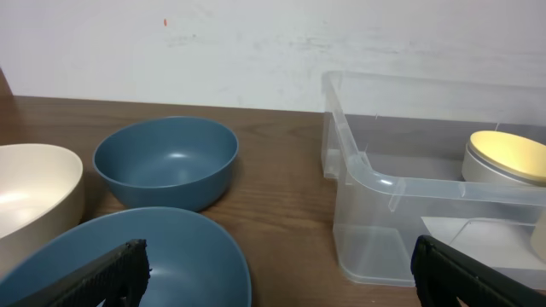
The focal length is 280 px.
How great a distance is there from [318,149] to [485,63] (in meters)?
0.391

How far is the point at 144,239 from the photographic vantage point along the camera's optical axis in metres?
0.259

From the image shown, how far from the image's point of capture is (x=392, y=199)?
7.73 inches

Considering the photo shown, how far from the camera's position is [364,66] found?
0.555 metres

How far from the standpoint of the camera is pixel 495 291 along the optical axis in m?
0.060

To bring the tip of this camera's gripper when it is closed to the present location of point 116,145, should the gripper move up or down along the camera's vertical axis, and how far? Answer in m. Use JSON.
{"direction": "up", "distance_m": 0.045}

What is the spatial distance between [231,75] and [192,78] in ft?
0.269

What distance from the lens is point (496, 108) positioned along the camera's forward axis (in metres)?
0.426

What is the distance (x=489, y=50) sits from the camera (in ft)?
1.751

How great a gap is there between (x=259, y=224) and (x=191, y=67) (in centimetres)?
38.2

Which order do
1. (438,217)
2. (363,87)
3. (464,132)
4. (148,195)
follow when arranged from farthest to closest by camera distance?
(464,132), (363,87), (148,195), (438,217)

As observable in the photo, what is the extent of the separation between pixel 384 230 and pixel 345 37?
0.420 meters

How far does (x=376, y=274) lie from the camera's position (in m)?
0.258

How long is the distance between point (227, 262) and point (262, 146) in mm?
262

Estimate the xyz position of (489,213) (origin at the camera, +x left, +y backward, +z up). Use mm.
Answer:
(-154, -196, -43)

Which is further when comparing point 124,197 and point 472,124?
point 472,124

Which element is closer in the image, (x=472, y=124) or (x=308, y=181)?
(x=308, y=181)

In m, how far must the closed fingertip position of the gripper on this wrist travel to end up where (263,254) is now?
0.205

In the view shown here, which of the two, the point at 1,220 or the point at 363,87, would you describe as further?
the point at 363,87

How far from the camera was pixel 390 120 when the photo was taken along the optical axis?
0.440m

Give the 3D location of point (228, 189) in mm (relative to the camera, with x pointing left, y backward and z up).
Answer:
(63, -372, -48)

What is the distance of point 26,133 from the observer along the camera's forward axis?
0.463 meters

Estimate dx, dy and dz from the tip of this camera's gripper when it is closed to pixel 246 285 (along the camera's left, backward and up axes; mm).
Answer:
(19, -104, -61)

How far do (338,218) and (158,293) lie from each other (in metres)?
0.182

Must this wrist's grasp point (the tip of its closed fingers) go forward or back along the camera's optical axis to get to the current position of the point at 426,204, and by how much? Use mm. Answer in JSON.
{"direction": "forward", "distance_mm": 101}

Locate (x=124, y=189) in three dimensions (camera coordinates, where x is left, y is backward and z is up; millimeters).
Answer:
(154, -283, -37)

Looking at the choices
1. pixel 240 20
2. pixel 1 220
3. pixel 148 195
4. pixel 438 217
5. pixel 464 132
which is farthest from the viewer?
pixel 240 20
